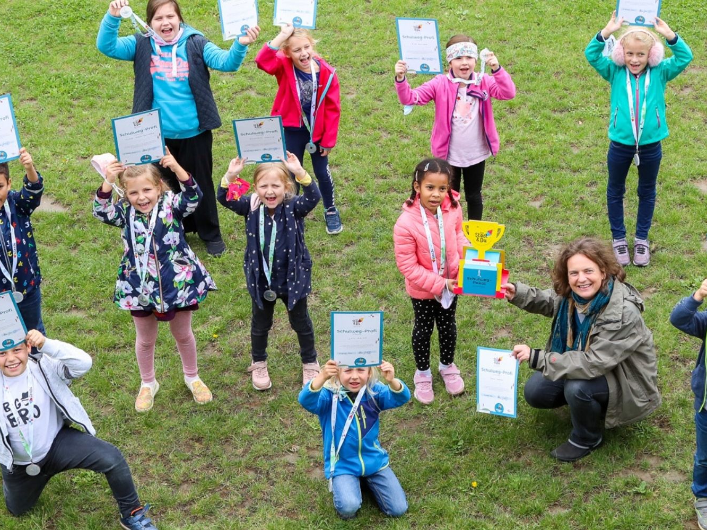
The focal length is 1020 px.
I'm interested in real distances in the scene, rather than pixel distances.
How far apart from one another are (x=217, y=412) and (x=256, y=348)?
0.52 metres

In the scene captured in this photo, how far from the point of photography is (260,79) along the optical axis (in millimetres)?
11436

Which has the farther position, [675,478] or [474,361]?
[474,361]

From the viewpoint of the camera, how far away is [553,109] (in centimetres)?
1054

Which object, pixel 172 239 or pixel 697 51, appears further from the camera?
pixel 697 51

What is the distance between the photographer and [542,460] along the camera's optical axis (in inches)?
252

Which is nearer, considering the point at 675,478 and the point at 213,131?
the point at 675,478

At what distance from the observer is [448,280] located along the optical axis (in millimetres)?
6590

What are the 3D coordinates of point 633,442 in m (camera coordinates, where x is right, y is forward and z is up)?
(1.80, 6.44, -1.15)

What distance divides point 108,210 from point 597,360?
10.6ft

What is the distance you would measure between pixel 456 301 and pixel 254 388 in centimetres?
155

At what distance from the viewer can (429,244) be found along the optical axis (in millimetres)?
6592

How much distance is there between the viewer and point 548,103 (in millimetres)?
10572

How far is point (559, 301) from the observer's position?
622 cm

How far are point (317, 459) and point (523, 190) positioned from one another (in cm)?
381

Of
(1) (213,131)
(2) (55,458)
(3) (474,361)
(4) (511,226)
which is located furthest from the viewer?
(1) (213,131)

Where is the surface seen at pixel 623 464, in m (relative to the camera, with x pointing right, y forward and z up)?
(1.70, 6.30, -1.25)

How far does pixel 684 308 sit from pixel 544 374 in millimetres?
1069

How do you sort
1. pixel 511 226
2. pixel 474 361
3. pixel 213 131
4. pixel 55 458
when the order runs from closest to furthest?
pixel 55 458
pixel 474 361
pixel 511 226
pixel 213 131

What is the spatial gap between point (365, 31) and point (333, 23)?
0.44m

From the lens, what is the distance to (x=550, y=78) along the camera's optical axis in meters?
11.0

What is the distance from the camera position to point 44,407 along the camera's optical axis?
6075 millimetres

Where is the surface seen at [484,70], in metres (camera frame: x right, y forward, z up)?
(1.05, 8.14, 1.56)
